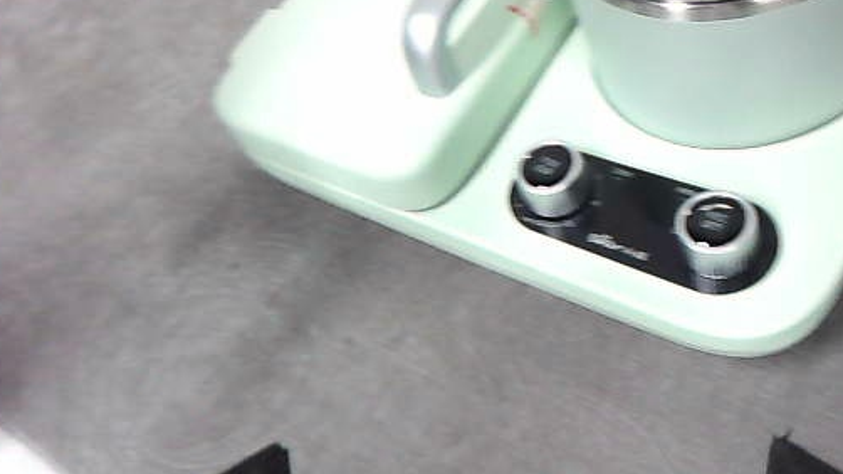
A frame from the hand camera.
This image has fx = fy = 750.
### Seen in this image, does the small steamer at pixel (x=748, y=61) lie left or right of the gripper?
A) left
B) right
B

### If the gripper has to get away from the small steamer at pixel (x=748, y=61), which way should it move vertically in the image, down or up?
A) down
B) up
A

### Does the gripper overshoot the small steamer at pixel (x=748, y=61) with its fingertips when it advances 10 centimetres in its pointing direction?
A) No
B) Yes
A

